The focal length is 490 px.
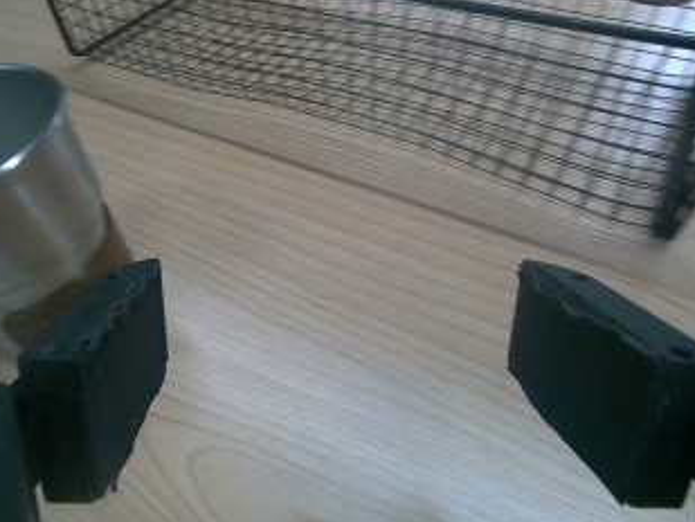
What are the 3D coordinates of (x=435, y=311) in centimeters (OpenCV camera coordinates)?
(3.3, 1.9, 19.1)

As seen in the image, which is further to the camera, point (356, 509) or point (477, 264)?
point (477, 264)

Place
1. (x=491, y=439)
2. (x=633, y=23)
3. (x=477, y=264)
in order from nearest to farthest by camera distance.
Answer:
(x=491, y=439), (x=477, y=264), (x=633, y=23)

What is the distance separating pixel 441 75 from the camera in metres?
0.296

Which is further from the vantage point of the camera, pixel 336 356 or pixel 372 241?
pixel 372 241

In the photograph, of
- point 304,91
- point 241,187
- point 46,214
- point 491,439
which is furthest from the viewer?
point 304,91

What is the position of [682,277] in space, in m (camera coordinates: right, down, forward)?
(0.127, 0.006, 0.200)

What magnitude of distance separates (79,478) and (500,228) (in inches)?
7.45

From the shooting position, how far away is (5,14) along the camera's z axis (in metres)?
0.399

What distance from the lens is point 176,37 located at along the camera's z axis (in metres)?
0.348

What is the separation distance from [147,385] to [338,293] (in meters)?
0.120

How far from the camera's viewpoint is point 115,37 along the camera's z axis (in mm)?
348

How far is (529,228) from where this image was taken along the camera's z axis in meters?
0.217

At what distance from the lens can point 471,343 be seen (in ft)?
0.599

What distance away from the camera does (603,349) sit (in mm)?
76

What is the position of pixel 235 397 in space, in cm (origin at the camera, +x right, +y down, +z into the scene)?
(-4.0, 4.8, 16.9)

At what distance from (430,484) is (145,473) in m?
0.090

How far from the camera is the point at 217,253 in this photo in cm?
21.2

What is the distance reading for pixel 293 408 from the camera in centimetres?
16.6

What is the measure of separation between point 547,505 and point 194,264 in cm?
15.5

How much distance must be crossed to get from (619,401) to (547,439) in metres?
0.096
